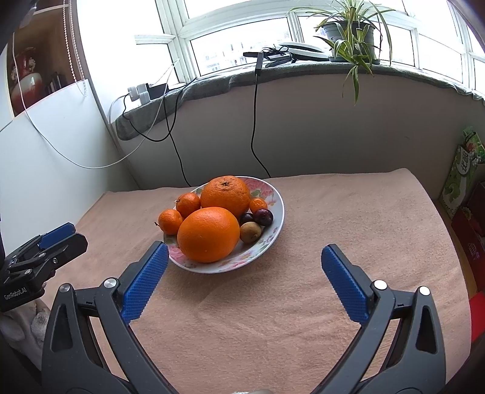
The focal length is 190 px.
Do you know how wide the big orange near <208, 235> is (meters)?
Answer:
0.073 m
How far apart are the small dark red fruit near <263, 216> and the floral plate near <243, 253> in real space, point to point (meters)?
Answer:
0.051 m
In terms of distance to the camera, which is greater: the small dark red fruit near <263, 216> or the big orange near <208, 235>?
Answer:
the small dark red fruit
